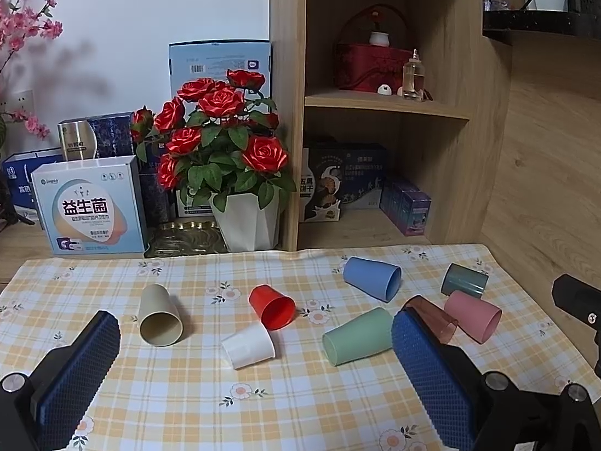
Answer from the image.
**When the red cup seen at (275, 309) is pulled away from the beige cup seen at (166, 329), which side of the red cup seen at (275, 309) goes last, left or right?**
left

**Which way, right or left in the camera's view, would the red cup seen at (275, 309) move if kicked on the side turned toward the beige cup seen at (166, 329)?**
right

